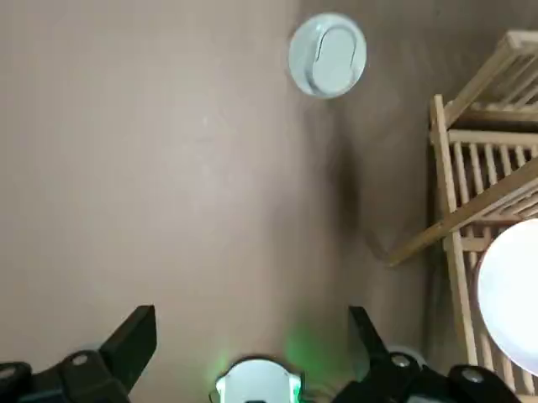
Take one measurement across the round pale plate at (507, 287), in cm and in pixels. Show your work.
Physical size: about 14.5 cm
Opposite edges: (507, 229), (507, 356)
Size in the image = 356 - 229 = 127 px
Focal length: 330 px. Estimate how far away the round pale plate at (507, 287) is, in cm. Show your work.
Distance = focal length * physical size / size in the image = 330 * 14.5 / 127 = 37.7 cm
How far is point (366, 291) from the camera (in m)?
0.634
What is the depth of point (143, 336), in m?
0.128
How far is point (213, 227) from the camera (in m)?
0.572
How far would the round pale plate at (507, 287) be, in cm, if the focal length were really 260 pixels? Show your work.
Distance = focal length * physical size / size in the image = 260 * 14.5 / 127 = 29.7 cm
